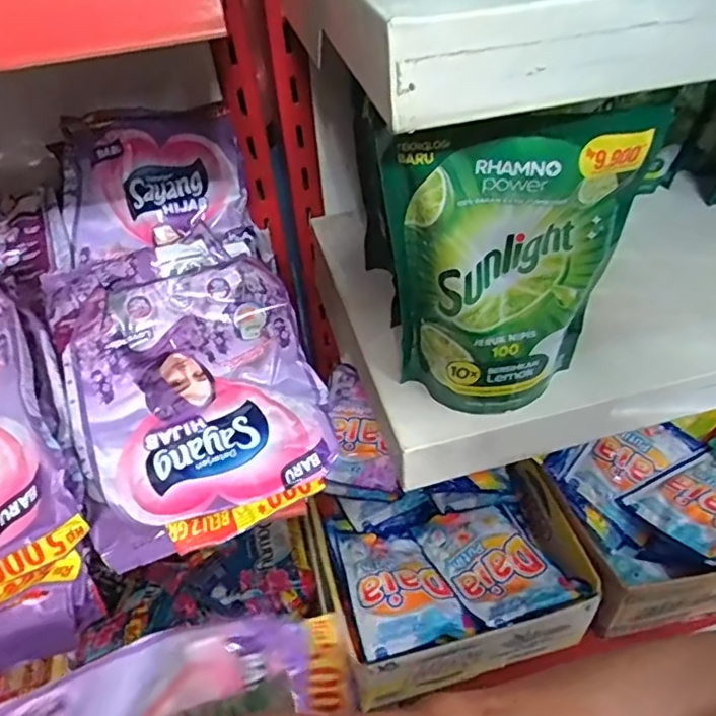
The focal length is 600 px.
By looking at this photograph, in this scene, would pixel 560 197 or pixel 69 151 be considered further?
pixel 69 151

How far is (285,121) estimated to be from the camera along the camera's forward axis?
0.53 meters

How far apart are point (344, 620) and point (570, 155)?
1.392ft

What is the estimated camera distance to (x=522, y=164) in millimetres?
309

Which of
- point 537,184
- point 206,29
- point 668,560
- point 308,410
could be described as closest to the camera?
point 206,29

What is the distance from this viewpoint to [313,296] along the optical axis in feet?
2.17

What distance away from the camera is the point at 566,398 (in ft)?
1.39

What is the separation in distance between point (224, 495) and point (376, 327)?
19.3cm

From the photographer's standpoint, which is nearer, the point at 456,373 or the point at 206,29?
the point at 206,29

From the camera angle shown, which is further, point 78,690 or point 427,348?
point 427,348

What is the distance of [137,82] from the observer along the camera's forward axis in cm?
50.8

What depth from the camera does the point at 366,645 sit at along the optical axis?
51.6cm

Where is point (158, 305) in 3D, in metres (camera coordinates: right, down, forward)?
(-0.128, -0.034, 0.385)

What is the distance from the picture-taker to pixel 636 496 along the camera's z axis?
2.021ft

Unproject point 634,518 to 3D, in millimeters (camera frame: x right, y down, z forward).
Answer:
(278, 162, 603)

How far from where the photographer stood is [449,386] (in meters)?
0.41

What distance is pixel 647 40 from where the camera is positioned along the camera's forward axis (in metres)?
0.25

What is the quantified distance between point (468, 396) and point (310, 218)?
0.930ft

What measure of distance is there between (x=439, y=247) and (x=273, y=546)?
0.41 m

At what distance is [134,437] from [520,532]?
17.18 inches

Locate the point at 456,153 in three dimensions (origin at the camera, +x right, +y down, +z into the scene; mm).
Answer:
(51, -105, 308)

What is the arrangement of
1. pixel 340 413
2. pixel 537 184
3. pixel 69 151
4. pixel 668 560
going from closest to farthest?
pixel 537 184 < pixel 69 151 < pixel 668 560 < pixel 340 413

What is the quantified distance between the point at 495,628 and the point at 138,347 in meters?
0.38
